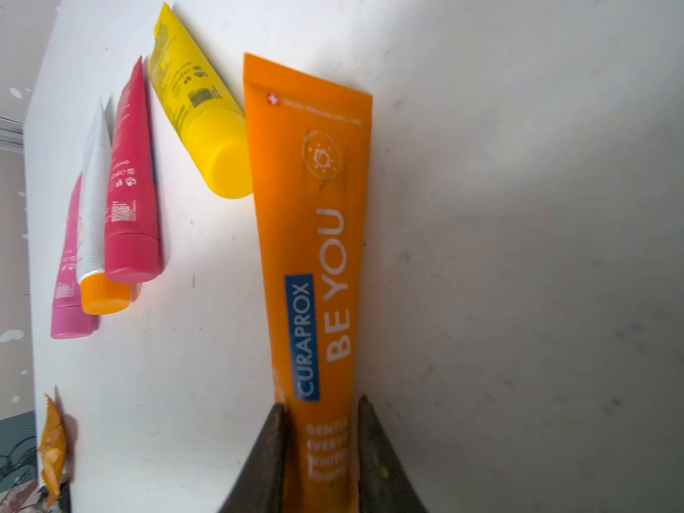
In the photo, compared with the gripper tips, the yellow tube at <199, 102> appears higher.
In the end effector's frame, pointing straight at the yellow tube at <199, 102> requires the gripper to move up.
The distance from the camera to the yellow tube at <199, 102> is 121 millimeters.
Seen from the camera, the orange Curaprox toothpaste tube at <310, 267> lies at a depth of 81 millimeters.
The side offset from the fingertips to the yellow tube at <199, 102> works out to 51 millimeters to the left.
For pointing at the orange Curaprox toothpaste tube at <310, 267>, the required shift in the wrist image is up.
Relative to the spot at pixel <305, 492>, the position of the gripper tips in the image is higher.
